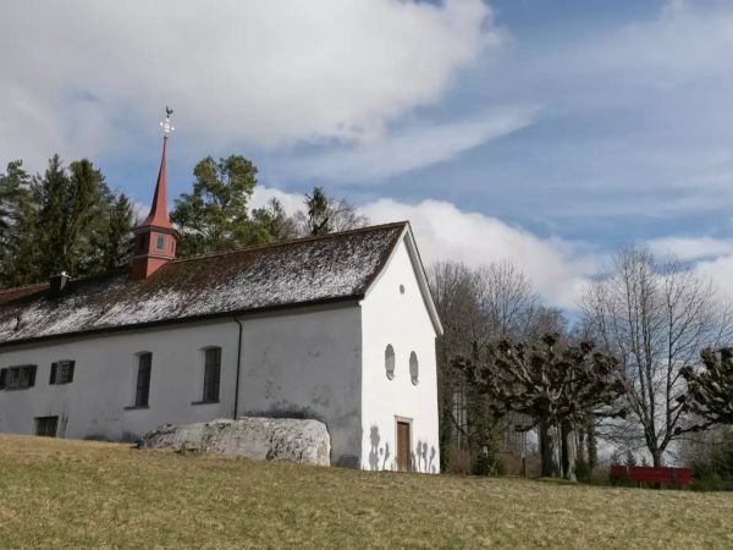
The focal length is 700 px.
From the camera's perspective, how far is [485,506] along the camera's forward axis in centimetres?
1302

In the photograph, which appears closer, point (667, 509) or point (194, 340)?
point (667, 509)

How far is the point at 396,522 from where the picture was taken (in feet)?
36.9

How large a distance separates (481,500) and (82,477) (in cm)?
787

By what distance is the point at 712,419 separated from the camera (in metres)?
22.6

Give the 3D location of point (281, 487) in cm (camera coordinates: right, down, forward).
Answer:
(-172, 430, 1431)

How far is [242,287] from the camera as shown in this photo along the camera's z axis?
25.4 metres

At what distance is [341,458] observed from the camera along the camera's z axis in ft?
68.5

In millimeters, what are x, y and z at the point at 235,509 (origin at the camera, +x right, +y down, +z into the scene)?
(-2196, 3921, 11835)

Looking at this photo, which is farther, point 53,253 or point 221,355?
point 53,253

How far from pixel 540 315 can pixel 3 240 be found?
34.3 m

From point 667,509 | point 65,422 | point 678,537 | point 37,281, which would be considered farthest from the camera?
point 37,281

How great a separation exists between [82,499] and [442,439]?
2518cm

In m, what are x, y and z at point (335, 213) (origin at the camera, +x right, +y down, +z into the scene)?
(-2.07, -4.12, 47.01)

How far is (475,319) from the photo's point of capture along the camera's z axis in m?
41.1

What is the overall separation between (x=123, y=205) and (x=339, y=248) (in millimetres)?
29108

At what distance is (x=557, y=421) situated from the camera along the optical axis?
21.6m

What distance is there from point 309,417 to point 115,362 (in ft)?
28.9

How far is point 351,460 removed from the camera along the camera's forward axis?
67.9 feet

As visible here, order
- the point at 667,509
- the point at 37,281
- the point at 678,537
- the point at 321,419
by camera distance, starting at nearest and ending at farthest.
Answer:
the point at 678,537
the point at 667,509
the point at 321,419
the point at 37,281

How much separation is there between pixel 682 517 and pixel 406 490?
5368 mm

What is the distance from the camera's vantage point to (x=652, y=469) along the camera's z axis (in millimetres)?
20750

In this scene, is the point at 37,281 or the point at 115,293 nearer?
the point at 115,293
